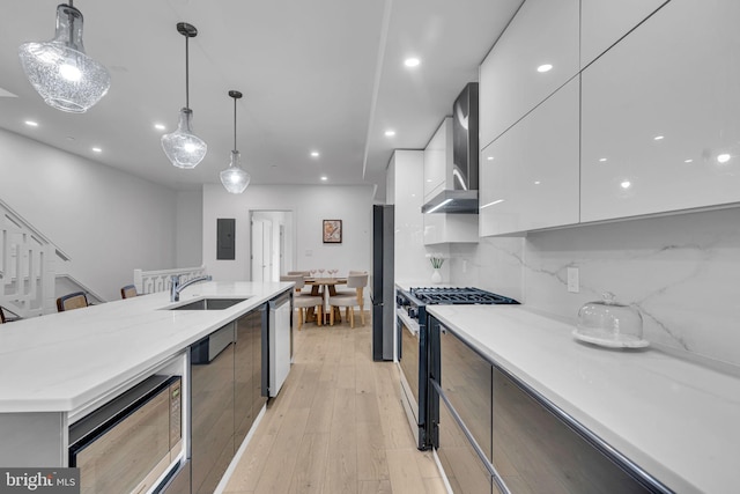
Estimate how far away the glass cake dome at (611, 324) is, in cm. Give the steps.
Endpoints: (573, 330), (643, 330)
Real span ~ 22.6 cm
Span in pixels = 643 - 573 = 70 px
Focal length ~ 310 px
Distance = focal length * real span / span in pixels = 310 * 22.6 / 70 = 100.1 cm
